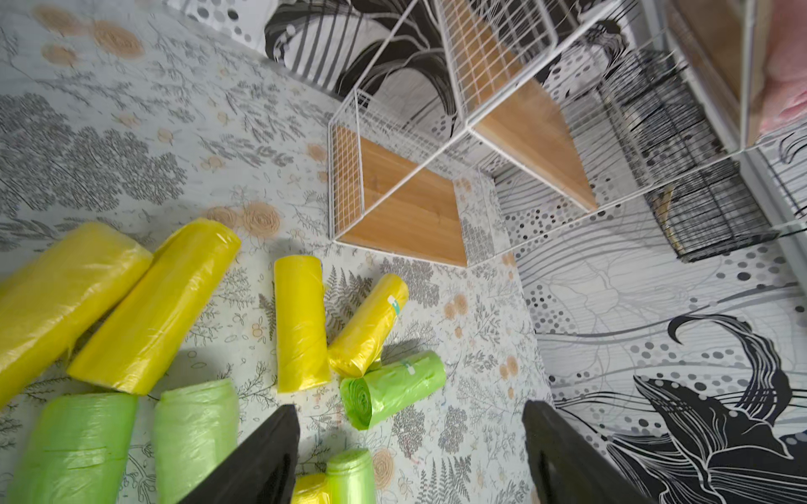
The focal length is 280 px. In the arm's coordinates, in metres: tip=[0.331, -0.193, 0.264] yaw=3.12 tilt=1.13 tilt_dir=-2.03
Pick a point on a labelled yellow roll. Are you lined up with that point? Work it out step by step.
Labelled yellow roll: at (304, 371)
Where the gripper would land if lowered vertically: (225, 414)
Error right in the image ≈ 0.049 m
Error up in the image ≈ 0.034 m
Image right, in the arm's axes = (cos(yaw), sin(yaw)) = (cos(3.12), sin(3.12)) = (-1.000, 0.022)
Image up, in the arm's axes = (-sin(yaw), cos(yaw)) = (-0.022, -1.000)
Move = error right × image right + error up × image up = 0.049 × (-1.000, 0.022) + 0.034 × (-0.022, -1.000) = (-0.050, -0.033) m
Target = tip + move = (0.331, -0.193) + (-0.050, -0.033) = (0.281, -0.226) m
Distance to move = √((-0.050)² + (-0.033)²) = 0.060 m
Lined up (within 0.02 m)? 0.060 ≥ 0.02, so no
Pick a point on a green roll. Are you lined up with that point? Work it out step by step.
Green roll: at (376, 394)
Where the gripper would land if lowered vertically: (225, 414)
Error right in the image ≈ 0.134 m
Error up in the image ≈ 0.019 m
Image right, in the arm's axes = (cos(yaw), sin(yaw)) = (cos(3.12), sin(3.12)) = (-1.000, 0.022)
Image up, in the arm's axes = (-sin(yaw), cos(yaw)) = (-0.022, -1.000)
Move = error right × image right + error up × image up = 0.134 × (-1.000, 0.022) + 0.019 × (-0.022, -1.000) = (-0.134, -0.016) m
Target = tip + move = (0.331, -0.193) + (-0.134, -0.016) = (0.197, -0.209) m
Distance to move = √((-0.134)² + (-0.016)²) = 0.135 m
Lined up (within 0.02 m)? 0.135 ≥ 0.02, so no
